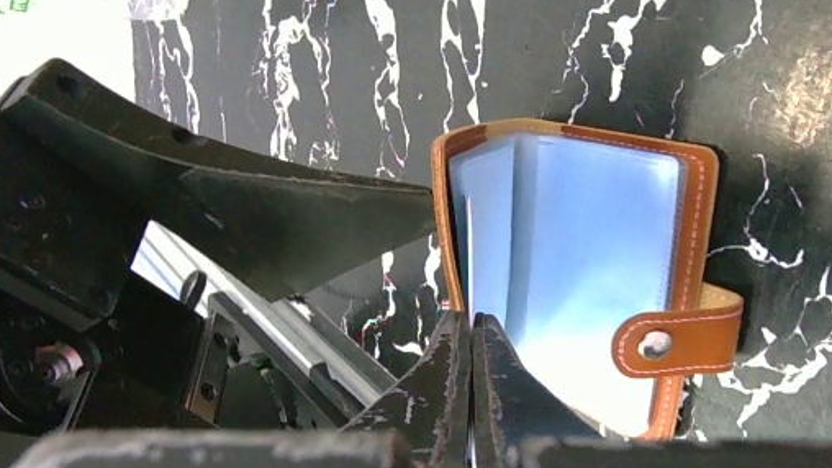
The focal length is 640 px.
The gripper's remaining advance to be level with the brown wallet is 1.6 centimetres.
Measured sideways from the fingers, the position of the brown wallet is 5.8 centimetres to the right.
